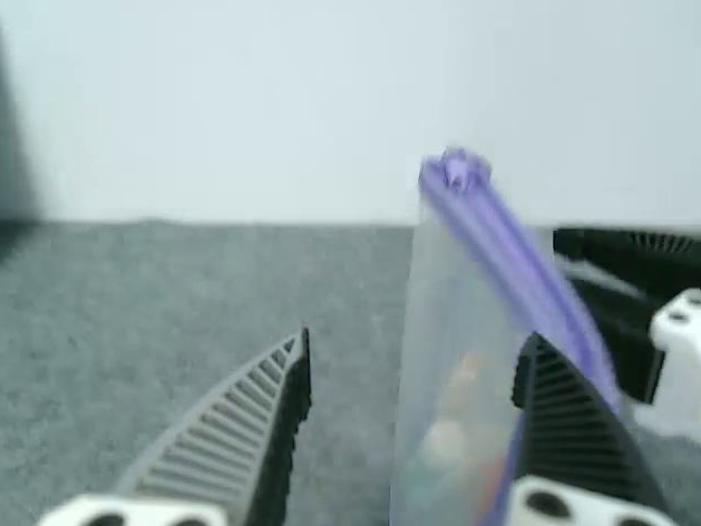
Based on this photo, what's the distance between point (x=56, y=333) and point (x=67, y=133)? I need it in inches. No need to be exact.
Looks like 8 inches.
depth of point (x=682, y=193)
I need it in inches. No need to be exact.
26 inches.
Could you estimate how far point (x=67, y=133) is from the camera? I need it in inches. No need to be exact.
Maybe 19 inches.
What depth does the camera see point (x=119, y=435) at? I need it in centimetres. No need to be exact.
Depth: 33 centimetres.
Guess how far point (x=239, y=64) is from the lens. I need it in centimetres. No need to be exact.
I'd say 47 centimetres.
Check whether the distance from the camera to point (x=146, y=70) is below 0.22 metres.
No.
